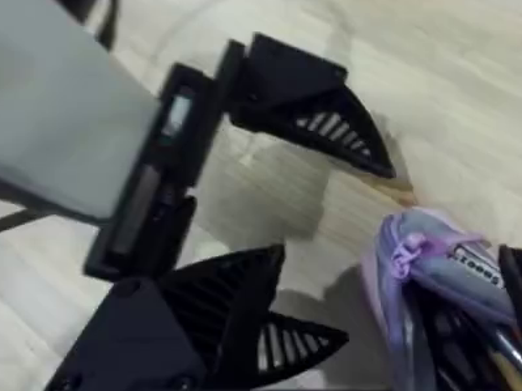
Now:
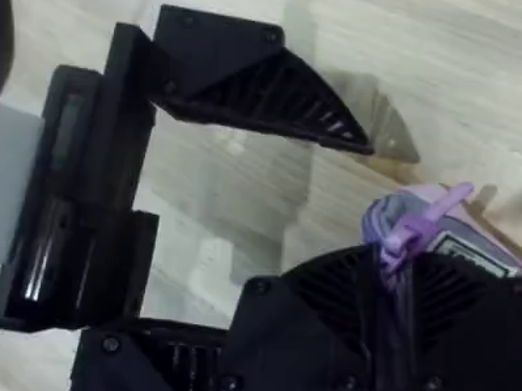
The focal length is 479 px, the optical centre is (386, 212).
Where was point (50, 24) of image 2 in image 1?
hidden
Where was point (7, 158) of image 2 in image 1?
[120, 119]
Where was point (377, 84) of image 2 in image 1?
[388, 123]
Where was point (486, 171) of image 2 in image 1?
[481, 204]
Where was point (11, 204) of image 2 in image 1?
[113, 160]
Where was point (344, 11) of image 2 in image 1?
[369, 59]
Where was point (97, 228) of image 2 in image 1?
[170, 197]
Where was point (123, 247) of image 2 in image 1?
[179, 222]
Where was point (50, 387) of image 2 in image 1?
out of view
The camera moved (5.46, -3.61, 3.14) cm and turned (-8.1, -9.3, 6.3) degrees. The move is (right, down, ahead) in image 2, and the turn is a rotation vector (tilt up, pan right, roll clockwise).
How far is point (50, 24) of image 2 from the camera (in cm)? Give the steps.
Same point in image 1: hidden, so can't triangulate
Depth by eye ≈ 40.2 cm
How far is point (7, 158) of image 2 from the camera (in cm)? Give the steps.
Same point in image 1: (120, 119)
Lens distortion: small
With the camera's turn undone = (120, 119) rotated by (8.1, 9.3, -6.3) degrees = (196, 81)
Disparity in x = 196 - 7 = 189 px
Pixels from centre = 196 - 386 = -190 px
Depth = (focal length · move right - pixels from centre · move ahead) / disparity = (479 · 5.46 - (-190) · 3.14) / 189 = (2615.34 - (-596.6)) / 189 = 3211.94 / 189 = 17.0 cm
